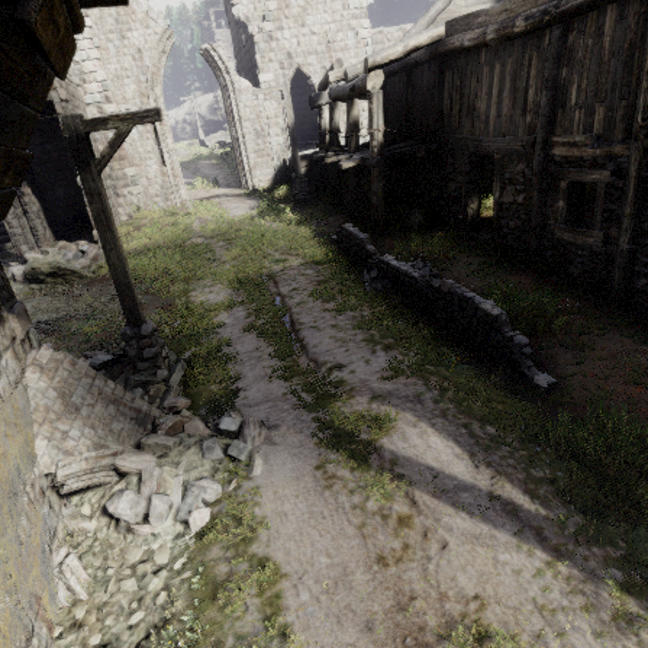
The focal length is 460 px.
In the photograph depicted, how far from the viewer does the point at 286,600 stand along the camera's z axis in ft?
14.6

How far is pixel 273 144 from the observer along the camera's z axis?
2450 cm

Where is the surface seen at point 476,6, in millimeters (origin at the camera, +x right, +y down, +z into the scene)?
(5552, -11768, 18327)

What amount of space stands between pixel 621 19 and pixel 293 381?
838 centimetres

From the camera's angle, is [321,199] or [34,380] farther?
[321,199]

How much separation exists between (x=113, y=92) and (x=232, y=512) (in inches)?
879

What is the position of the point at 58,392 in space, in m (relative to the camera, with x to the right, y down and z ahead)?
(-3.69, 0.95, 6.12)

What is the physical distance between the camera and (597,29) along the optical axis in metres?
9.10

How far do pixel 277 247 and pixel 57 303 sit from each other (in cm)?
711

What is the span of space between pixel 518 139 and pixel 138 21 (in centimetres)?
1869

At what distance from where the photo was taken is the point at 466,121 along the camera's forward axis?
13.6 m

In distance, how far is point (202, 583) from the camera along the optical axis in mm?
4834

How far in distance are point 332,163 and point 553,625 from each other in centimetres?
1748

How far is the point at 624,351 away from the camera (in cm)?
807

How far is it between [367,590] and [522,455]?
2.70m

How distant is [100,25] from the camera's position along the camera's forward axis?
20550 millimetres

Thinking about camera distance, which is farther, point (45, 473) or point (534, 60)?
point (534, 60)

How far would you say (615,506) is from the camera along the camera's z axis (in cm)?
493

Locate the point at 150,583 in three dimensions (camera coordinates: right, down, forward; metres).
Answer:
(-1.94, 2.89, 4.89)

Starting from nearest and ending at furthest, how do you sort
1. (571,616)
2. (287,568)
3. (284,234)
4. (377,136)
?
(571,616) → (287,568) → (377,136) → (284,234)

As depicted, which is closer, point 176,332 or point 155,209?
point 176,332

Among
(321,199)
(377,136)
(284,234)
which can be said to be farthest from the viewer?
(321,199)

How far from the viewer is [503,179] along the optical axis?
12366 mm
